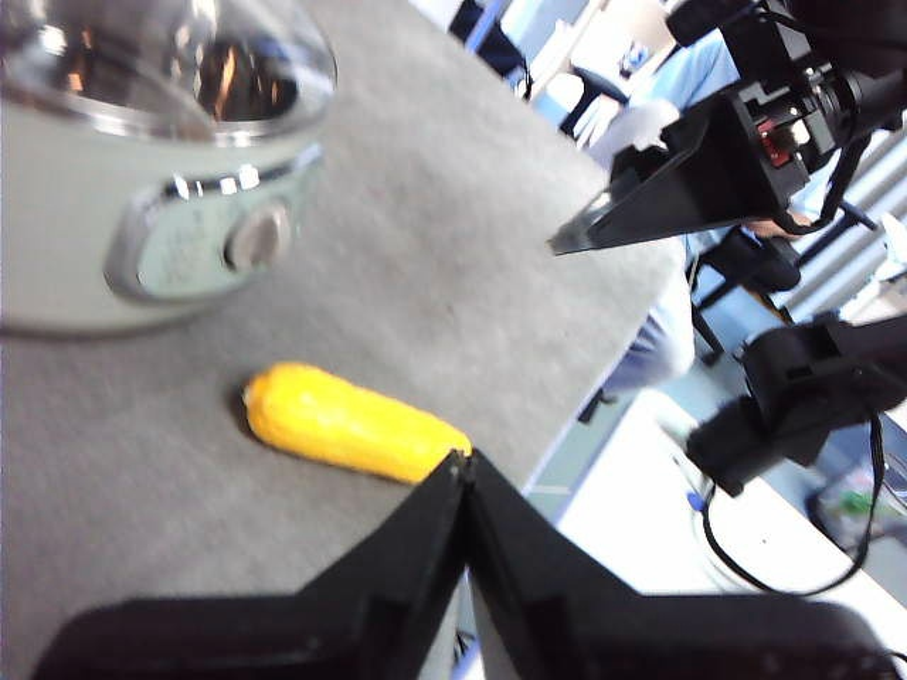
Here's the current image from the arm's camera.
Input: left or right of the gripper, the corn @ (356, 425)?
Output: Left.
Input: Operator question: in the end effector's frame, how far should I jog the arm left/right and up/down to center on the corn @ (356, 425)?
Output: Left 5.6 cm and down 8.5 cm.
